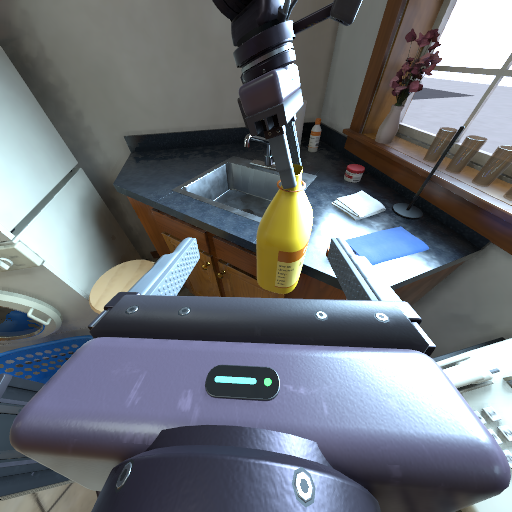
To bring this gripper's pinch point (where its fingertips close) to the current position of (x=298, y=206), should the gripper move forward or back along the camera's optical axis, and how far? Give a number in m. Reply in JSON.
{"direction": "forward", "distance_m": 0.150}

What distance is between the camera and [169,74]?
97.0 centimetres

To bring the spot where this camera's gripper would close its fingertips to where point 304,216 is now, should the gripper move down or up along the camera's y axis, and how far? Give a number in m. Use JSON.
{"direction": "up", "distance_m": 0.061}

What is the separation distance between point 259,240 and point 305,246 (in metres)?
0.083

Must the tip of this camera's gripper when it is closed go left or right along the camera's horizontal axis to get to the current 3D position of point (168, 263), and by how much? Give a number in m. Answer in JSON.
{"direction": "left", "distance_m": 0.063}

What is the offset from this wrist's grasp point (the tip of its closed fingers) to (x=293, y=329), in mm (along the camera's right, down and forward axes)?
(7, 31, -100)

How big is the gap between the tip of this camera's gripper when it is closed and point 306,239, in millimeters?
195

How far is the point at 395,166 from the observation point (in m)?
0.799

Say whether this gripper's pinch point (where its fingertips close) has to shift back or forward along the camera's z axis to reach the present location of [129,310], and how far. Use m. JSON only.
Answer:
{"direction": "back", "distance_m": 0.090}

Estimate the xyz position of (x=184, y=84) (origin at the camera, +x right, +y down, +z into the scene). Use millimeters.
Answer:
(-375, -901, 1009)

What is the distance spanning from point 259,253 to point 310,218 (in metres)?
0.115

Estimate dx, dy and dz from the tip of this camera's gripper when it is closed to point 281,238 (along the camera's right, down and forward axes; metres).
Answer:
(0.038, -0.023, 0.159)

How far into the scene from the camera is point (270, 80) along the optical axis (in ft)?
0.631

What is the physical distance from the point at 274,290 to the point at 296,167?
248 millimetres

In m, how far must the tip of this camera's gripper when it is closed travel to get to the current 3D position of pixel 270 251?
0.178

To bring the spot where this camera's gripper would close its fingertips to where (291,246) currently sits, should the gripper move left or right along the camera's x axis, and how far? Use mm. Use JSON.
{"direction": "right", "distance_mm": 55}

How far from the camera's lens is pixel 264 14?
18.2 cm

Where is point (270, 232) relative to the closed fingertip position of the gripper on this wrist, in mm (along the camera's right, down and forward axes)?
(20, -33, 163)

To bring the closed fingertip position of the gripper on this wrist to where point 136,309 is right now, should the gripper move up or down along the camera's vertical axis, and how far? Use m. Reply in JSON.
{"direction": "down", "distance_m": 0.027}

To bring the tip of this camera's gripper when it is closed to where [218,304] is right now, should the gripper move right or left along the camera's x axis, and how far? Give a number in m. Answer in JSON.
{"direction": "left", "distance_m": 0.020}
